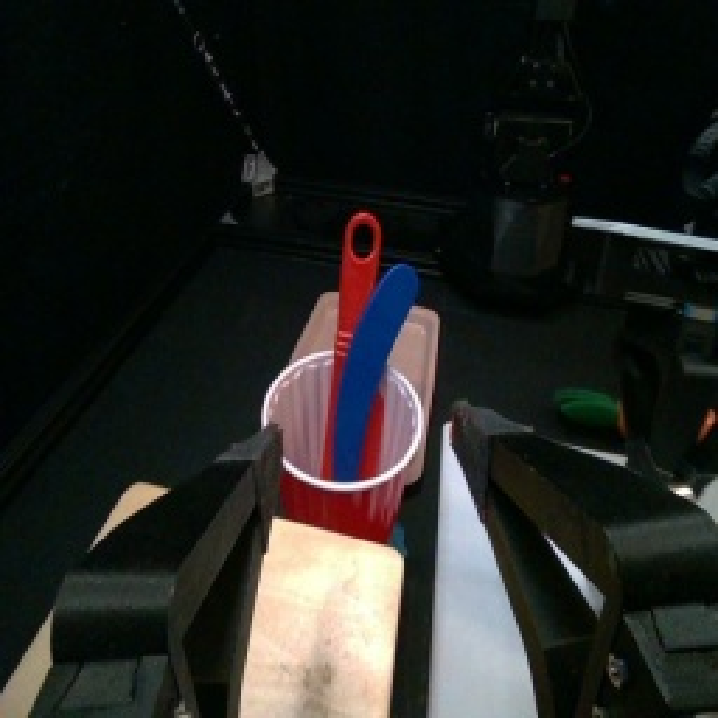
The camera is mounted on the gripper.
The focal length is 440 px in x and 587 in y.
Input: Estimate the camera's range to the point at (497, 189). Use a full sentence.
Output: The z-distance from the camera to the point at (497, 189) is 0.609 metres.
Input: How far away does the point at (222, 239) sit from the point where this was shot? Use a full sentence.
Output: The point at (222, 239) has a depth from the camera of 0.676 metres.
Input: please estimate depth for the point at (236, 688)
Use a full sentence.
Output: From the viewpoint of this photo, the point at (236, 688) is 0.100 metres away.
